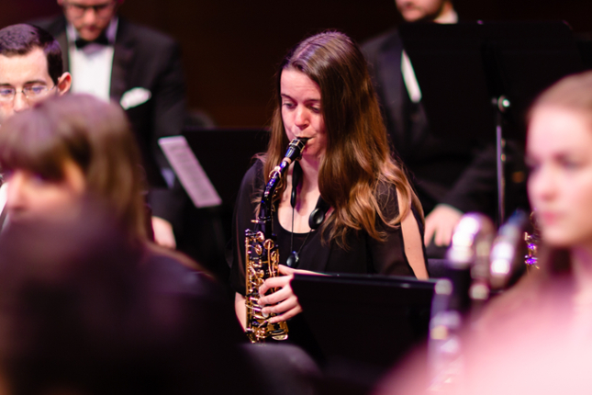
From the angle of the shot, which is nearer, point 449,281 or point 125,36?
point 449,281

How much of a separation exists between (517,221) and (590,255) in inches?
17.5

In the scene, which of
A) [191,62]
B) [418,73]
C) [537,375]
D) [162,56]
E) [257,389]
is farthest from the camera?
[191,62]

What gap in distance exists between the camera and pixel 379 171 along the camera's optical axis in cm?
546

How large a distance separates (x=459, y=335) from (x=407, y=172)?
276cm

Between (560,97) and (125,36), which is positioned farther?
(125,36)

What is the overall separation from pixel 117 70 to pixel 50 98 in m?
5.36

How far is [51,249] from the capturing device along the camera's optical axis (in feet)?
7.79

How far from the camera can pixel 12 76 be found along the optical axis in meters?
5.53

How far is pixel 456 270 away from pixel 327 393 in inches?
22.5

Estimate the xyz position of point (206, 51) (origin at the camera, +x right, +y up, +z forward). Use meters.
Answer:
(-0.58, 0.94, 12.52)

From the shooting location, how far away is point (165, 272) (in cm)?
329

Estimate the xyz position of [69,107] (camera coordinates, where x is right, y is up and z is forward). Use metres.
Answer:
(-0.38, 0.15, 3.24)

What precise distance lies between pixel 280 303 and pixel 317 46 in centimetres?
80

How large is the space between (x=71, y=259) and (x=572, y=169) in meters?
0.83

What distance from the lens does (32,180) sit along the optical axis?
3.19m

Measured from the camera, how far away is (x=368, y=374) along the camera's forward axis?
294 centimetres

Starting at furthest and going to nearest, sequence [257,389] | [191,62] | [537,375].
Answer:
1. [191,62]
2. [257,389]
3. [537,375]

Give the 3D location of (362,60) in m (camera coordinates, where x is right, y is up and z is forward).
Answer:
(0.19, 0.39, 5.55)

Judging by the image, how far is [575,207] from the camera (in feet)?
9.20

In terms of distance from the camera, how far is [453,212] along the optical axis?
788 centimetres

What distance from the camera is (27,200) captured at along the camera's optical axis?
318 centimetres
